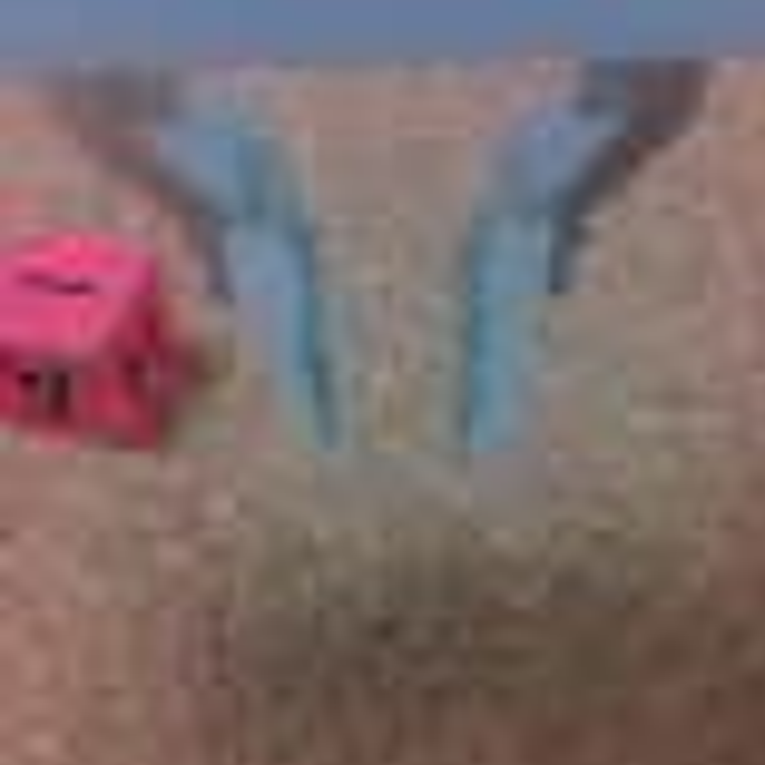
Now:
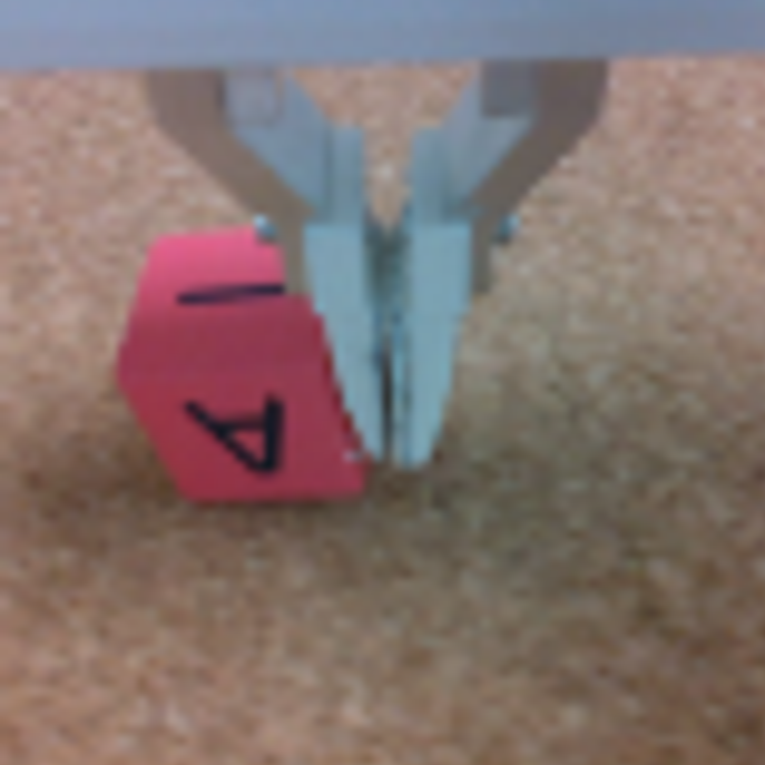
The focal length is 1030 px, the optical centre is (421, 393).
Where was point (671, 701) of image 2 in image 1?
[176, 587]
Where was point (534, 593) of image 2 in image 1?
[118, 500]
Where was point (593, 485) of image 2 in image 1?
[202, 430]
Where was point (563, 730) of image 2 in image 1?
[89, 595]
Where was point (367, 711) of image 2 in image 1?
out of view
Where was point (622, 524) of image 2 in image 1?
[208, 462]
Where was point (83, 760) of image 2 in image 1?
out of view
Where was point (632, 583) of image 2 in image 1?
[193, 504]
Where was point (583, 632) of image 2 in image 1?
[139, 532]
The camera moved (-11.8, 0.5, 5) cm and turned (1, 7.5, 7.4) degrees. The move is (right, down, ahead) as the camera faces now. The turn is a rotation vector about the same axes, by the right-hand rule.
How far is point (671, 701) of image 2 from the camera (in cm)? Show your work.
Same point in image 1: (176, 587)
Lens distortion: small
Without the rotation = (176, 587) rotated by (-1, -7.5, -7.4) degrees = (57, 654)
Disparity in x = 57 − 671 = -614 px
Pixels from centre = 57 − 421 = -364 px
Depth = (focal length × move right − pixels from centre × move ahead) / disparity = (1030 × (-11.8) − (-364) × 5) / (-614) = (-12154 − (-1820)) / (-614) = -10334 / (-614) = 16.8 cm
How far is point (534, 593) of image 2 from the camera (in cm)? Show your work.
Same point in image 1: (118, 500)
Lens distortion: small
Without the rotation = (118, 500) rotated by (-1, -7.5, -7.4) degrees = (-17, 573)
Disparity in x = -17 − 534 = -551 px
Pixels from centre = -17 − 421 = -438 px
Depth = (focal length × move right − pixels from centre × move ahead) / disparity = (1030 × (-11.8) − (-438) × 5) / (-551) = (-12154 − (-2190)) / (-551) = -9964 / (-551) = 18.1 cm
